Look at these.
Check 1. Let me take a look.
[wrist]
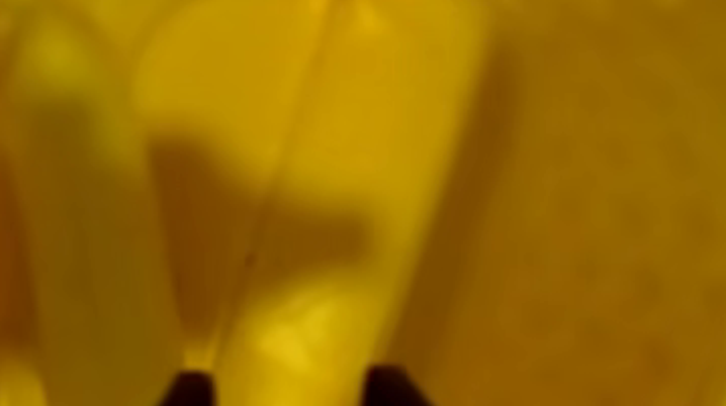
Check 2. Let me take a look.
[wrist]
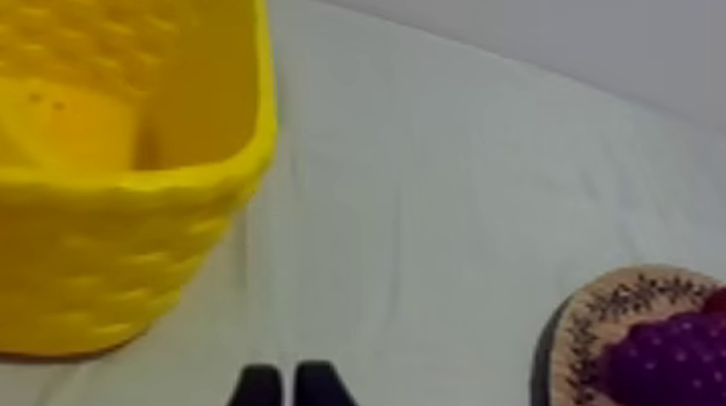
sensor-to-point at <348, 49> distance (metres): 0.645
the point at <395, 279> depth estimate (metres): 0.453
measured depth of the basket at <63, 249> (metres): 0.256
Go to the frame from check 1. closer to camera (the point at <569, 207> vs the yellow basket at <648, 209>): yellow basket at <648, 209>
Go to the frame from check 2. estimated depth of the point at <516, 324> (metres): 0.457
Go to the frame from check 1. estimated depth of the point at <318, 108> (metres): 0.219
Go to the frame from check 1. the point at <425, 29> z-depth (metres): 0.218
